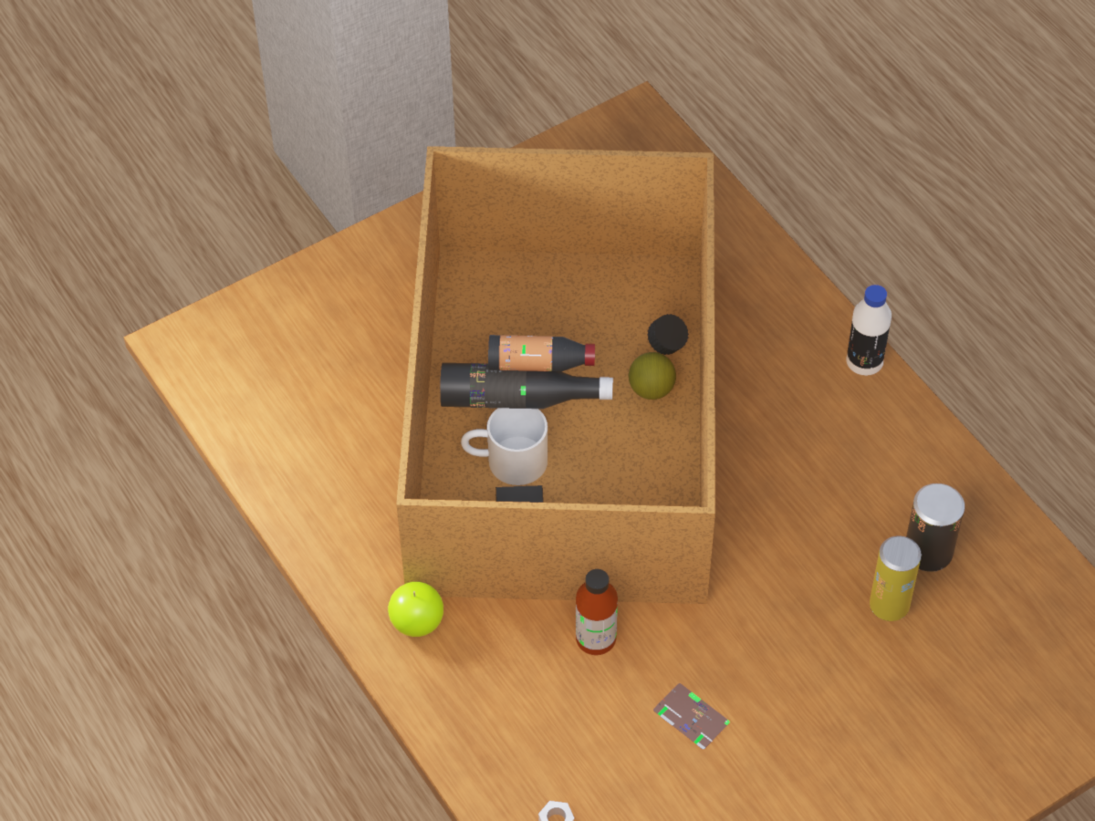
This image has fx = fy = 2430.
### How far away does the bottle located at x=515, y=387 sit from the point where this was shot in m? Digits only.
3.26

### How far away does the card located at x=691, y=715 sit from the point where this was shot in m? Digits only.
3.13

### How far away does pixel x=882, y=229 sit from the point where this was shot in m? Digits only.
4.69

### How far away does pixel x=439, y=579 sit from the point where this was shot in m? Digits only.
3.20

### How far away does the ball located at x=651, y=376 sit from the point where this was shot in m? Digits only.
3.37

